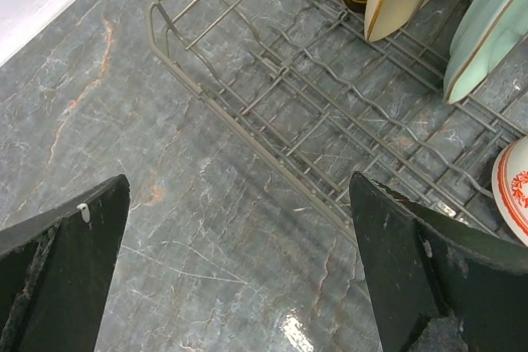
**Judging by the photo, is the rack at 253,28 left of the gripper fingertips or right of them?
(A) left (B) right**
B

**Taking the rack at 253,28 as the fixed target, in which direction, right or left, must the plate at 482,30 travel within the frame?
(A) left (B) right**
A

**gripper goes 5.7 inches forward, fingertips short of the rack at 253,28?
(A) No (B) Yes**
B

**If the gripper moves 6.9 inches straight forward, do its fingertips overshoot the position level with the plate at 482,30?
(A) No (B) Yes**
B

